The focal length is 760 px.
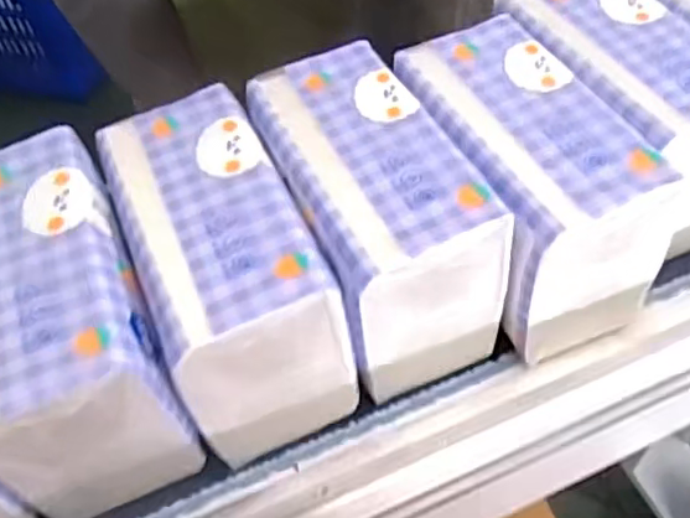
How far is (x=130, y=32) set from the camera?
616 mm

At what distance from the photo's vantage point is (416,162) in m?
0.282

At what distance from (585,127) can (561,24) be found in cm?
7.2

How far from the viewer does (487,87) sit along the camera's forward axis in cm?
31.0

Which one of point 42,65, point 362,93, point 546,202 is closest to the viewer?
point 546,202

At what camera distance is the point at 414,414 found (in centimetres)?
32.3

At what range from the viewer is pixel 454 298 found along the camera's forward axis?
28.4cm

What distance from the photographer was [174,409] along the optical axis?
265mm

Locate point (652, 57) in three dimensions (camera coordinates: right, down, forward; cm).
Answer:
(12.9, -8.4, 31.7)

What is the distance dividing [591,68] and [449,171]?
0.090m

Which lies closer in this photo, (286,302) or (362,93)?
(286,302)

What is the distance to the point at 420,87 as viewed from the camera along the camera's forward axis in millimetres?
317

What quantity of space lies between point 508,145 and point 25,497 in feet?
0.717

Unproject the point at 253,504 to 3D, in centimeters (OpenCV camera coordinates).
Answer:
(-3.7, 9.8, 30.4)

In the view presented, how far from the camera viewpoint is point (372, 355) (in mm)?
292

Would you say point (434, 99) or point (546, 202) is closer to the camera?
point (546, 202)

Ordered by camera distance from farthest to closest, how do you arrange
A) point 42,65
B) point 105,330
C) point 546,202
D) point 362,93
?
point 42,65, point 362,93, point 546,202, point 105,330

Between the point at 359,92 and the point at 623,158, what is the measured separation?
10.6cm

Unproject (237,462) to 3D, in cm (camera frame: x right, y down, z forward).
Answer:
(-4.3, 8.2, 30.6)

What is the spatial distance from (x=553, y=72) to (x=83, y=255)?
0.644 ft

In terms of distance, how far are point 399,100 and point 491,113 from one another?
0.120ft

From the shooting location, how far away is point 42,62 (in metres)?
1.680

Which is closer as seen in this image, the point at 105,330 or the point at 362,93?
the point at 105,330
